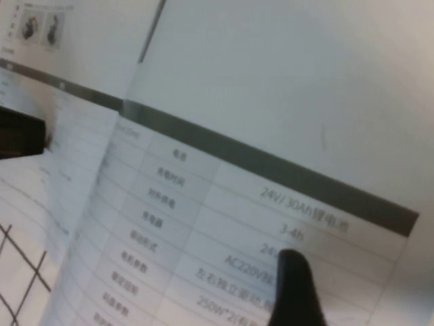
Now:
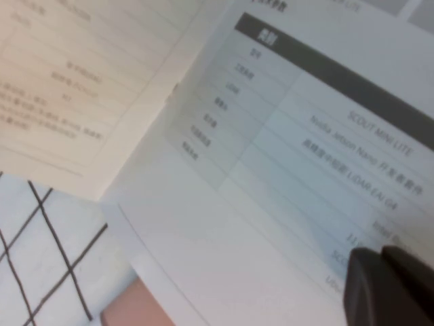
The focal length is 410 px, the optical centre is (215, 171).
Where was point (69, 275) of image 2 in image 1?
out of view
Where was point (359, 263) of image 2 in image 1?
on the gripper
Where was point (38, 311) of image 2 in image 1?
out of view
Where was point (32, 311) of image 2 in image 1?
out of view
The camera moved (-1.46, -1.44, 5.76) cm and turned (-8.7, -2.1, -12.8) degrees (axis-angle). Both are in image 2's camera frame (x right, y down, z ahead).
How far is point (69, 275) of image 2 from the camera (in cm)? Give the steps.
Same point in image 1: out of view, so can't triangulate
Estimated depth ≈ 23.6 cm
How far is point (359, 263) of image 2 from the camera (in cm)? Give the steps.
Same point in image 1: it moves with the camera, so can't triangulate
Estimated depth ≈ 10.7 cm
